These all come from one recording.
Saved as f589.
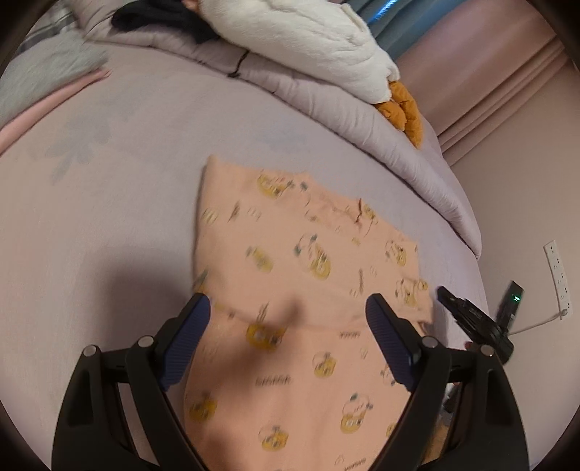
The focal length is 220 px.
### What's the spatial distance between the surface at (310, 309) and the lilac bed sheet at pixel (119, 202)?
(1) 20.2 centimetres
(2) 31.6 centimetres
1

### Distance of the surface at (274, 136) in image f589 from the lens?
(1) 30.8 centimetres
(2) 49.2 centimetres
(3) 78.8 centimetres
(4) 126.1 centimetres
1

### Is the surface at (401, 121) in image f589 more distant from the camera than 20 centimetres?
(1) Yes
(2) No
1

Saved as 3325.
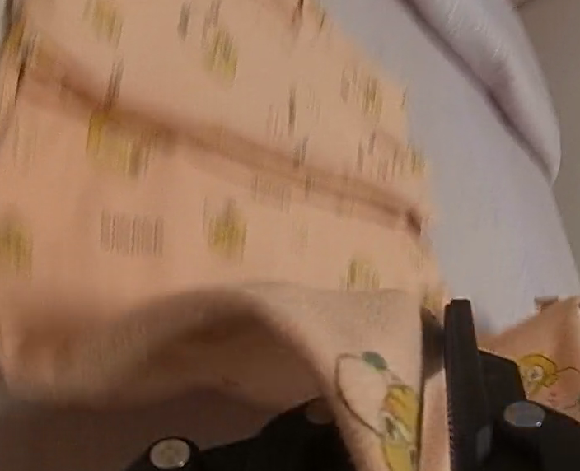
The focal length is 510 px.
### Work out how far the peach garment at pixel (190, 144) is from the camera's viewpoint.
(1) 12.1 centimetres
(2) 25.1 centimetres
2

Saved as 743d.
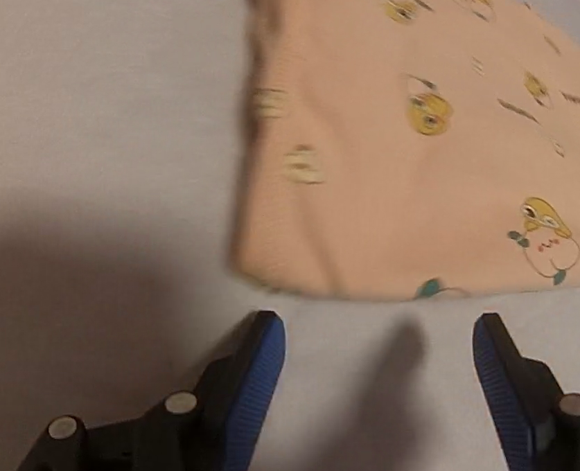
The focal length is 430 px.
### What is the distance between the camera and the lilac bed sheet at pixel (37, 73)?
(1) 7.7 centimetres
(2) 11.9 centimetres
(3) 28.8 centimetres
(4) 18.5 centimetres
2

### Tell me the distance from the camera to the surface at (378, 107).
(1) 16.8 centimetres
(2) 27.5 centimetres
1

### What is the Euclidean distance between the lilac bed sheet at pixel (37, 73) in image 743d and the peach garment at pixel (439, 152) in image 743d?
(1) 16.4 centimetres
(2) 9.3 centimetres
1

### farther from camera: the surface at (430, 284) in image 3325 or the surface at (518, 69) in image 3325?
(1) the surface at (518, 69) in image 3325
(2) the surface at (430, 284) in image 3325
1

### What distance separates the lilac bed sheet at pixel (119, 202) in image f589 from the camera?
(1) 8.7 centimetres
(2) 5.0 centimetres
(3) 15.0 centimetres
3

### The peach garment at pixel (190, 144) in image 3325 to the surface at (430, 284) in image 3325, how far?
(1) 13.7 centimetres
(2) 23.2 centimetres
2

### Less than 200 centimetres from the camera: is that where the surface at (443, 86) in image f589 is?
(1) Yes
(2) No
1

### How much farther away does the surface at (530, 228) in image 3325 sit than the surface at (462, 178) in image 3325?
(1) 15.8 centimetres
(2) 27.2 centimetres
1

